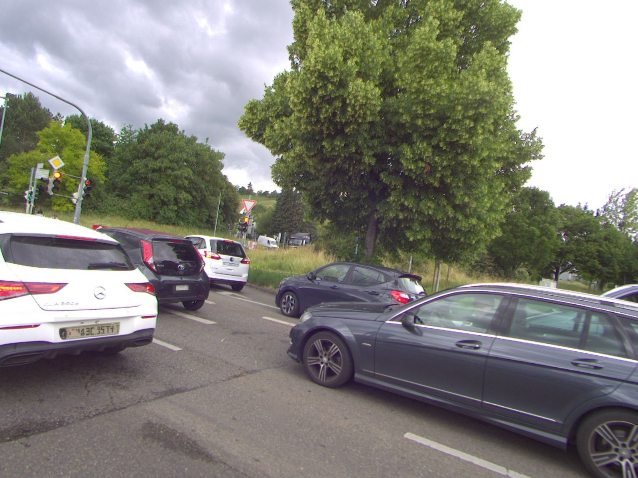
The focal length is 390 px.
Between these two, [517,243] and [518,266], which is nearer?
[517,243]

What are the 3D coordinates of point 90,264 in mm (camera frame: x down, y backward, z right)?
(226, -3527, -2086)

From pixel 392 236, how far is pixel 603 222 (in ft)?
145

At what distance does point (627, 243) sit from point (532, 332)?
5528cm

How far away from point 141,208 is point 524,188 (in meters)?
55.0

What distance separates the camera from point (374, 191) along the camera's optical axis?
476 inches

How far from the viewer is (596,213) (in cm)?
4668

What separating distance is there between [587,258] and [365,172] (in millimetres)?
41225

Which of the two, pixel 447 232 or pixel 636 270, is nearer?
pixel 447 232

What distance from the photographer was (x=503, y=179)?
13.3 m

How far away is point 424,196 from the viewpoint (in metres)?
11.1

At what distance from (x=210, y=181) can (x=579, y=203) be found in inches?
2074

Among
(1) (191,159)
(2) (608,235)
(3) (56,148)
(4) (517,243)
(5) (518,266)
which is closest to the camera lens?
(4) (517,243)

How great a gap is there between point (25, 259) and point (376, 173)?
390 inches

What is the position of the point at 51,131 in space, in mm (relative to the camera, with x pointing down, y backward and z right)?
(-13465, -50828, -34963)

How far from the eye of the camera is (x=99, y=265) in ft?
11.7

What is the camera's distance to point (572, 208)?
46.4 m

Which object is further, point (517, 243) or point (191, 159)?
point (191, 159)

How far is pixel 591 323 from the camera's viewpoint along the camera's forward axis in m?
3.37

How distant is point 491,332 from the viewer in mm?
3730

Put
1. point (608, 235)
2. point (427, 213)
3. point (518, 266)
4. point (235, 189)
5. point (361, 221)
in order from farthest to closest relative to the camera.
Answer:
point (235, 189), point (608, 235), point (518, 266), point (361, 221), point (427, 213)

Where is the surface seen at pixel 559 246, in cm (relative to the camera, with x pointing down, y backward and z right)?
(65, -3618, 2176)

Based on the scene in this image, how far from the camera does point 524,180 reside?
13.3 m
